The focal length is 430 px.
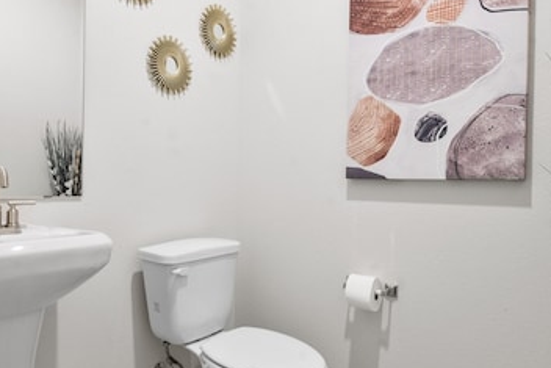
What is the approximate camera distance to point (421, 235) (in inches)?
61.5

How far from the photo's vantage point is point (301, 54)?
1849 mm

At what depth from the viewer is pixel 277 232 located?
1.94 meters

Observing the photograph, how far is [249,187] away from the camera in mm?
2036

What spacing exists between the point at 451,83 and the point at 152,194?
3.77ft

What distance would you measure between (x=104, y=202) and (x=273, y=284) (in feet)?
2.81

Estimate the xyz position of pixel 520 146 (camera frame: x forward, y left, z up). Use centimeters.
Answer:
(137, -73, 11)

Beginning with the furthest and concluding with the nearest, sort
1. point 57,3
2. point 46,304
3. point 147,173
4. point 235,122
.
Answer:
1. point 235,122
2. point 147,173
3. point 57,3
4. point 46,304

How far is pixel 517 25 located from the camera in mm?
1373

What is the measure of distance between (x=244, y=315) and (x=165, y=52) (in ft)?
4.13

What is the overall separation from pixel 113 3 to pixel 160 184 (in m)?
0.69

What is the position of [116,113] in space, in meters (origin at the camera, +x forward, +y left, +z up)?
(1.53, 0.59, 0.26)

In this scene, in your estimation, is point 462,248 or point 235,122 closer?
point 462,248

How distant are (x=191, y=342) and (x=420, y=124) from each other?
1148 mm

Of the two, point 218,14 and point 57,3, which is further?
point 218,14

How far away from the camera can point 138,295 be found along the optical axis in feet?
5.32

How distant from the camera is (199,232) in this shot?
186cm

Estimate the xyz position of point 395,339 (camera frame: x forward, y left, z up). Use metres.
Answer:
(1.61, -0.43, -0.57)

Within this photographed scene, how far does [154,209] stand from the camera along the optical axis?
1666 millimetres

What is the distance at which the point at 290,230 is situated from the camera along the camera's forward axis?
190cm

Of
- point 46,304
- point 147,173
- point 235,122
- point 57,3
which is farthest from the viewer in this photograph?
point 235,122

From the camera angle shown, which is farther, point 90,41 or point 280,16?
point 280,16

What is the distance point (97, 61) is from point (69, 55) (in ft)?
0.33
